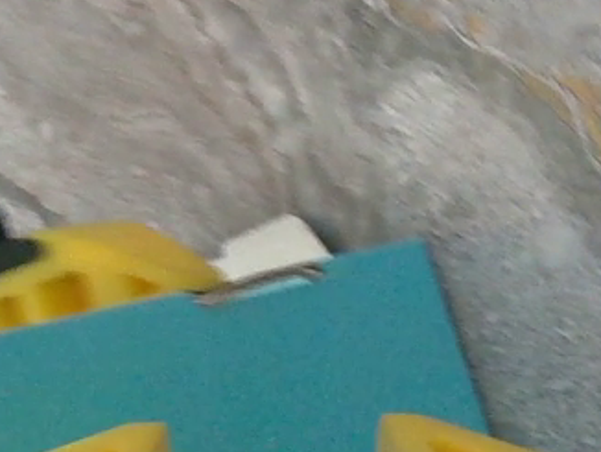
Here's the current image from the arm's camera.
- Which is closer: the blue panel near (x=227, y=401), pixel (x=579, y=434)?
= blue panel near (x=227, y=401)
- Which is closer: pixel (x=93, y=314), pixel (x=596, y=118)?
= pixel (x=93, y=314)
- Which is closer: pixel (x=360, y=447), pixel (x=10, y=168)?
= pixel (x=360, y=447)
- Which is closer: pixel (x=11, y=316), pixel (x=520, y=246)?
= pixel (x=11, y=316)
